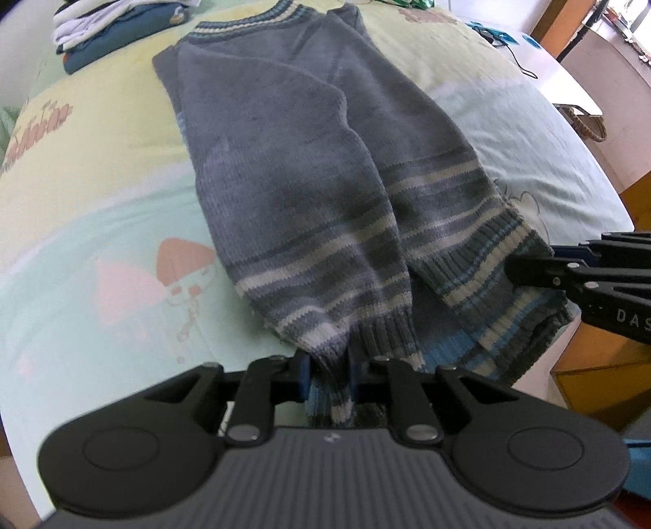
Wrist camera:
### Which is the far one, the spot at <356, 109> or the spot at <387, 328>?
The spot at <356, 109>, by depth.

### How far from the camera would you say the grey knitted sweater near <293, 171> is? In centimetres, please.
The depth is 19.5 cm.

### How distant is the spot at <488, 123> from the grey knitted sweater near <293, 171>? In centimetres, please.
That's roughly 23.3 cm.

